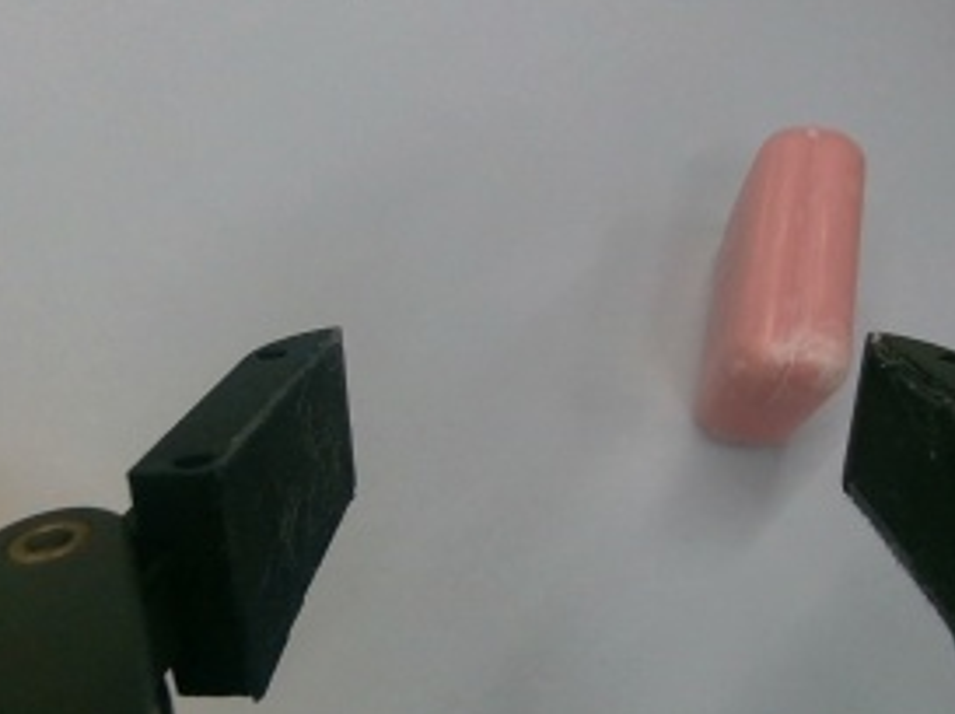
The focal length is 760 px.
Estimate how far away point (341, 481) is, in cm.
10.5
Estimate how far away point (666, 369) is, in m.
0.236
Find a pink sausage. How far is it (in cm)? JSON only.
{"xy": [778, 358], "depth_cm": 18.1}
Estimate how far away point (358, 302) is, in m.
0.242
